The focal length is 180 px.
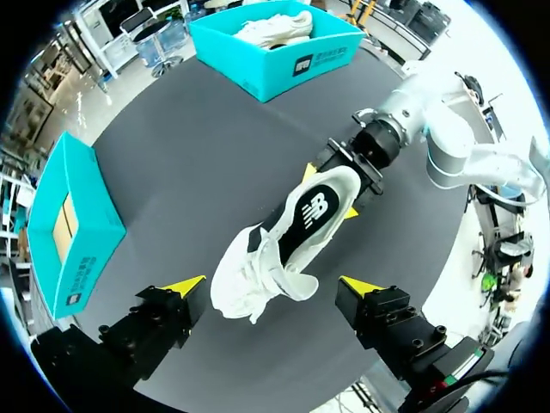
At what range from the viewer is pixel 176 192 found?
12.14 inches

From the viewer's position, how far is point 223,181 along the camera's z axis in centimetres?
31.9

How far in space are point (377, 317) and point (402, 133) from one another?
0.308 meters

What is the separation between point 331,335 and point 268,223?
271 mm

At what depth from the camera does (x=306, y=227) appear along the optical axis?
0.285m

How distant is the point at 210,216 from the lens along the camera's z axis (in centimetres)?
30.9

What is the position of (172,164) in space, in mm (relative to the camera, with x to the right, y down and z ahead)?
(-201, -92, 314)

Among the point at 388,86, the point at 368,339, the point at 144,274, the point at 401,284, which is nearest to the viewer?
the point at 368,339

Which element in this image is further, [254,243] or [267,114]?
[267,114]

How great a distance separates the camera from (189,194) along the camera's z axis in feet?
1.018

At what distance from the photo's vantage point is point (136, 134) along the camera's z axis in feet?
1.031

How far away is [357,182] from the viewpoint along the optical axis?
224mm

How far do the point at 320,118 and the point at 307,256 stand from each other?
0.972 ft

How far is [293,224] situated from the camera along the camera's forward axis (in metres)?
0.286

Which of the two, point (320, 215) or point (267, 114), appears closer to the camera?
point (320, 215)

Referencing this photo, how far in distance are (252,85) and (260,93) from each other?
2.7cm

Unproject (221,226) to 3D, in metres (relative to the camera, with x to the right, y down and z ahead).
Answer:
(-0.091, 0.027, 0.309)

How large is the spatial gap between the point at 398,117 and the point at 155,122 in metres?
0.498

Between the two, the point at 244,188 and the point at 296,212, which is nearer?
the point at 296,212

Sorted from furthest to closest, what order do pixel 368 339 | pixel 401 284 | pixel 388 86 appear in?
1. pixel 388 86
2. pixel 401 284
3. pixel 368 339

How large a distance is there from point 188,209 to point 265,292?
7.89 inches

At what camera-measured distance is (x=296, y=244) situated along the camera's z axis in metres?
0.283

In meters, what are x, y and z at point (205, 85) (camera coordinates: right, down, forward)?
(-0.165, -0.305, 0.343)
